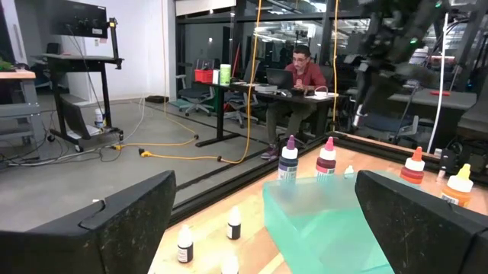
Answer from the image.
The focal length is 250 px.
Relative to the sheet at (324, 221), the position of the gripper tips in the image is higher.
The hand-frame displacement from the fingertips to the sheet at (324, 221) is 114 millimeters to the right, 202 millimeters down and 230 millimeters forward.
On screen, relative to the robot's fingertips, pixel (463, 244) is lower.
